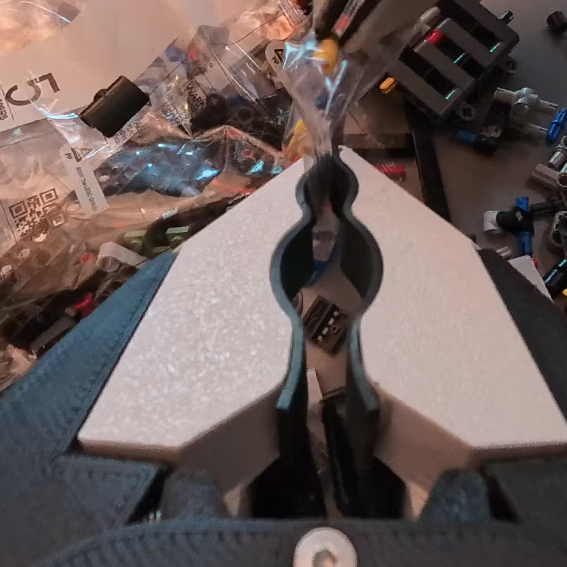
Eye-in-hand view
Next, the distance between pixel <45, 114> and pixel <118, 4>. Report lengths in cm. 5.5cm
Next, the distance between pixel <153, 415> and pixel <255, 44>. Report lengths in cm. 17.6cm
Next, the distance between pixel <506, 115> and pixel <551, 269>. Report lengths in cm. 6.6cm
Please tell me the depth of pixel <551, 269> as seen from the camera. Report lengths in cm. 18.0cm
